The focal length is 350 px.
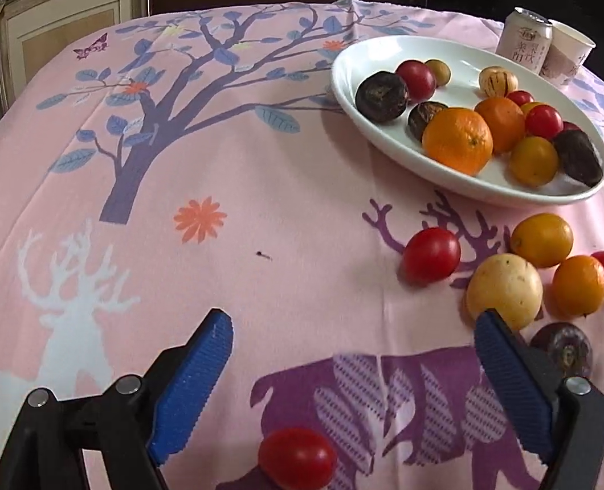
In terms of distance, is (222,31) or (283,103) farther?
(222,31)

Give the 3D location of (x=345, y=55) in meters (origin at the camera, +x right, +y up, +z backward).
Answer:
(0.033, 0.165, -0.272)

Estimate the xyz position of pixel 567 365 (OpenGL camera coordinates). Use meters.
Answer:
(0.127, -0.063, -0.129)

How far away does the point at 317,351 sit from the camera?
0.160m

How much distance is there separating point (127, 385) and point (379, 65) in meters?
0.325

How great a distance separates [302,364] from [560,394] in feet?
0.375

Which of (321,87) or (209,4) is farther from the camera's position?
(209,4)

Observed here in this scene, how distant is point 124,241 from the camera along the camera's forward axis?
0.637ft

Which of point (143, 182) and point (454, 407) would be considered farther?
point (143, 182)

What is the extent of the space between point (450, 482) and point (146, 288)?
177 mm

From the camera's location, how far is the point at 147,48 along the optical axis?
35.6 centimetres

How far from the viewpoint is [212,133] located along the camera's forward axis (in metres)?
0.252

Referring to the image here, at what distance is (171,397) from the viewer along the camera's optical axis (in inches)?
3.02

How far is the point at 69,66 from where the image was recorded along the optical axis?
351 mm

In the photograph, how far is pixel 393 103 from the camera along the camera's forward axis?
0.238m

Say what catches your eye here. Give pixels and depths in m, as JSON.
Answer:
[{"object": "small tomato", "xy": [298, 458], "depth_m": 0.110}, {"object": "counter", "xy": [272, 201], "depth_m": 0.213}]

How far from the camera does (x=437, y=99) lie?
0.930ft

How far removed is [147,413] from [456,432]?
0.131m
